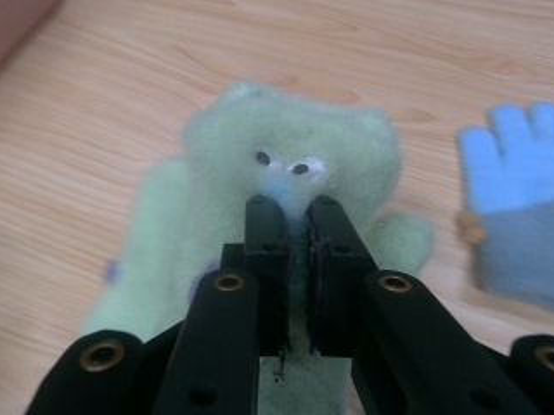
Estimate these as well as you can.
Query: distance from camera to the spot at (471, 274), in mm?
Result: 204 mm.
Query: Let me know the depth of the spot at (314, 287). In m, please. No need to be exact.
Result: 0.08 m.
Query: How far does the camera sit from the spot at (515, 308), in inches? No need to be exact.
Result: 8 in.
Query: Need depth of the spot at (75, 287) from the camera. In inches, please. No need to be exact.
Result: 8 in.
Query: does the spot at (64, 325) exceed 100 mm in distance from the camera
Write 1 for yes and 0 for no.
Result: 1
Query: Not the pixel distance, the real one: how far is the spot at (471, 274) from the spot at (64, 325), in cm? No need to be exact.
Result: 22 cm.
